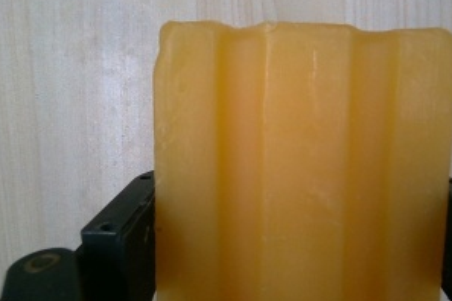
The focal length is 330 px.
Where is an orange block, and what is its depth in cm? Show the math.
Pixel: (303, 178)
Edge pixels: (155, 183), (446, 183)
Span in the image = 446 - 155 = 291 px
Real span ≈ 6.8 cm
Depth = focal length × real span / span in the image = 330 × 6.8 / 291 = 7.7 cm
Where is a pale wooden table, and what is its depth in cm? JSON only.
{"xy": [52, 95], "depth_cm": 16.4}
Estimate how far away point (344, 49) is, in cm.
7.2
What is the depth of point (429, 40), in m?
0.074
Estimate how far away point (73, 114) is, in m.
0.165
